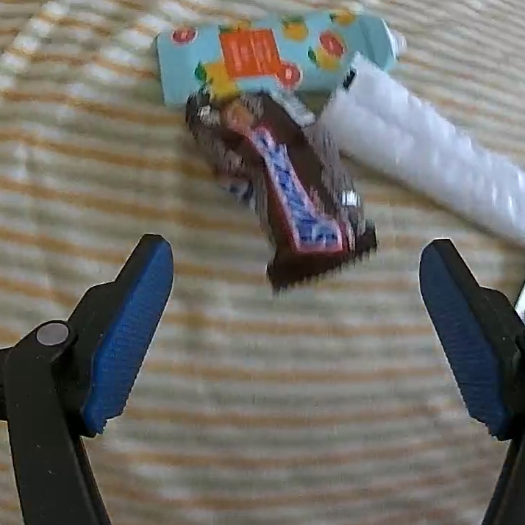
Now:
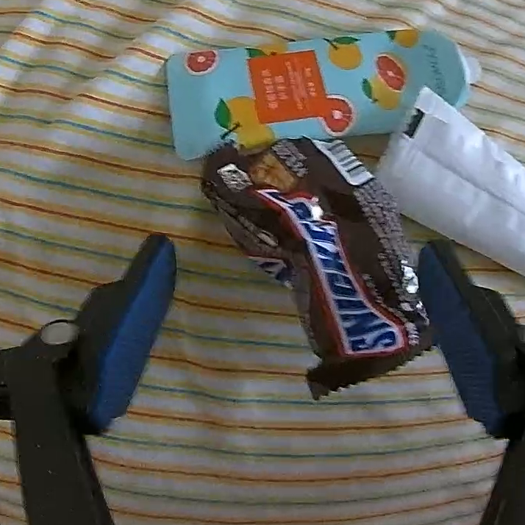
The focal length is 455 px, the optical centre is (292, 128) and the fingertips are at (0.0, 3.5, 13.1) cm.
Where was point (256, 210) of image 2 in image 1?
[226, 136]
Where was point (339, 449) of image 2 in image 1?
[300, 350]
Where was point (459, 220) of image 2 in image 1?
[389, 156]
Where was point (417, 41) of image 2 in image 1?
[353, 22]
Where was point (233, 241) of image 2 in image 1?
[208, 167]
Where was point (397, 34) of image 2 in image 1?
[337, 16]
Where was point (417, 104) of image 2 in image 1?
[351, 67]
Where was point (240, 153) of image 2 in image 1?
[214, 101]
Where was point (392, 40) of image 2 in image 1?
[333, 21]
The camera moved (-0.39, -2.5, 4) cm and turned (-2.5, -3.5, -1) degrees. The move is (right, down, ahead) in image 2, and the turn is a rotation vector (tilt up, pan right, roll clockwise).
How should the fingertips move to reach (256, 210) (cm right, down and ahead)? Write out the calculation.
In image 1: (226, 136)
Lens distortion: small
Without the rotation = (226, 136) rotated by (2.5, 3.5, 1) degrees = (254, 115)
Shift in y = 115 - 210 = -95 px
Pixels from centre = 115 - 128 = -13 px
Depth = (focal length × move down - pixels from centre × move ahead) / shift = (455 × (-2.5) - (-13) × 4) / (-95) = (-1137.5 - (-52)) / (-95) = -1085.5 / (-95) = 11.4 cm
Right of the camera = (x - centre x) × depth / focal length = (256 - 292) × 11.4 / 455 = -0.9 cm
Down from the camera = (y - centre y) × depth / focal length = (210 - 128) × 11.4 / 455 = 2.1 cm
Offset = (right, down, depth) - fingertips = (-0.9, 2.1, 11.4) - (0.0, 3.5, 13.1) = (-0.9, -1.4, -1.7) cm
Would closing now pinch that exact spot? maybe
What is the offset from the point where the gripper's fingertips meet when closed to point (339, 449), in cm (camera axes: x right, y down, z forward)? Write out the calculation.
In image 1: (300, 350)
Lens distortion: too large to triangulate
Depth ≈ 11.4 cm
Right of the camera ≈ 1.4 cm
Down from the camera ≈ 9.9 cm
Offset = (right, down, depth) - fingertips = (1.4, 9.9, 11.4) - (0.0, 3.5, 13.1) = (1.4, 6.4, -1.7) cm
Would closing now pinch that exact spot? no
